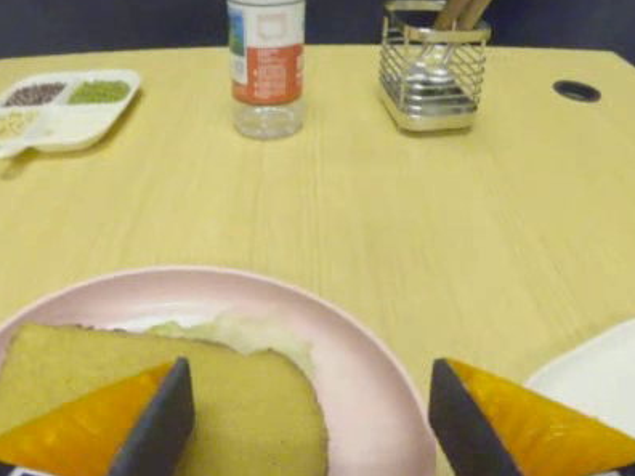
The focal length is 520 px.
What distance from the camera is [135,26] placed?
0.683 meters

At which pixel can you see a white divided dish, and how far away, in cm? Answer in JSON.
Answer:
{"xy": [56, 111], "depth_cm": 43.9}

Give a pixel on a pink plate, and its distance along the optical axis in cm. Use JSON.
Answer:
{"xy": [371, 412], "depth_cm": 21.4}

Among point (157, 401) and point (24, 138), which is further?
point (24, 138)

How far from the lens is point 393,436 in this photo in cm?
20.1

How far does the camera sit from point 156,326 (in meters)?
0.252

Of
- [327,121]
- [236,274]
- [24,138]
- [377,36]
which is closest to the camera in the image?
[236,274]

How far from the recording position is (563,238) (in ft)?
1.100

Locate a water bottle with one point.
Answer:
(266, 12)

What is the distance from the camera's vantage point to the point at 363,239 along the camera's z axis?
0.341 metres

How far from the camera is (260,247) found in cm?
33.1

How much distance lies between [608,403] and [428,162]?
0.267 meters

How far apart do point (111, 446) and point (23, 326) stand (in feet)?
0.457

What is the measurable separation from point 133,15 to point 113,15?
3.4 centimetres

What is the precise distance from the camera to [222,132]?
45.2 cm

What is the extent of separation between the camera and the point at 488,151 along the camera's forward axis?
427mm

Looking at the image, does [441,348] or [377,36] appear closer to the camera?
[441,348]

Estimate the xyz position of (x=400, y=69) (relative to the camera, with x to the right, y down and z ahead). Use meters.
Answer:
(0.073, -0.168, 0.429)

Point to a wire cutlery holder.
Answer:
[433, 66]

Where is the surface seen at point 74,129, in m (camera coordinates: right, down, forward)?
(-0.219, -0.103, 0.418)

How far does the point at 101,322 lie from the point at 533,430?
21.4 centimetres
